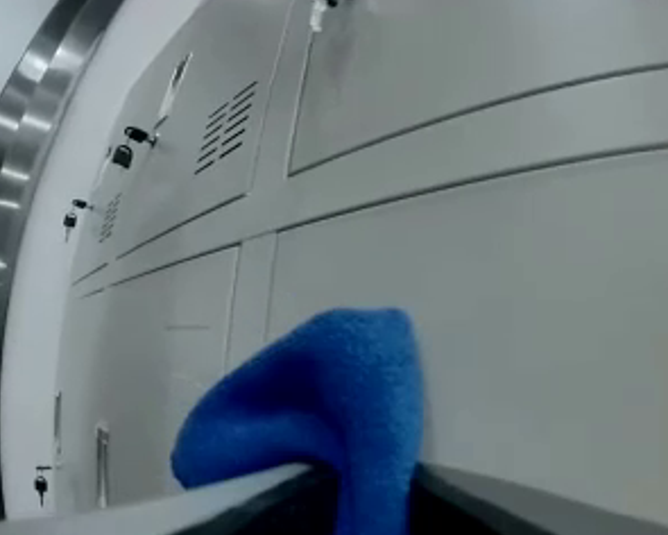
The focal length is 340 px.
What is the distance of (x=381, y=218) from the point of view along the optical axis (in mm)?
138

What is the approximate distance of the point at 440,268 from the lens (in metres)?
0.115

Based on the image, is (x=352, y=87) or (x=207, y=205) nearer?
(x=352, y=87)

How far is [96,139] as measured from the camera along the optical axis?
652 millimetres

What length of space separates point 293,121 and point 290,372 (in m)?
0.155

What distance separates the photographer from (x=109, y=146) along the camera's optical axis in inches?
24.18

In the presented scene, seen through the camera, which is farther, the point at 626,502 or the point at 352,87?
the point at 352,87

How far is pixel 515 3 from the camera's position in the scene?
0.396 feet

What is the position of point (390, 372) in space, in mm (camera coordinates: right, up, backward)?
(18, -33, -103)

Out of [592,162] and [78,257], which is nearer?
[592,162]

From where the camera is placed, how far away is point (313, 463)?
98 millimetres

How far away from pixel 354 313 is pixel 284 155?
0.407ft

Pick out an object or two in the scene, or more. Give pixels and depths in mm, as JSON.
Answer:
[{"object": "grey door", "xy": [617, 309], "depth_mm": 75}, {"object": "blue cloth", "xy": [377, 488], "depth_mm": 91}]

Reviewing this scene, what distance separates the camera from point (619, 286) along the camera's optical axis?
2.99 inches

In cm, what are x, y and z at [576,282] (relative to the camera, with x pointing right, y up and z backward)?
(7.0, -0.3, -8.4)

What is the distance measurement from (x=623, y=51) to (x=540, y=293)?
0.095 metres

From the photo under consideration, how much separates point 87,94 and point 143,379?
0.735 m

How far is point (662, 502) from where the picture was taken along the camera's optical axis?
0.173ft
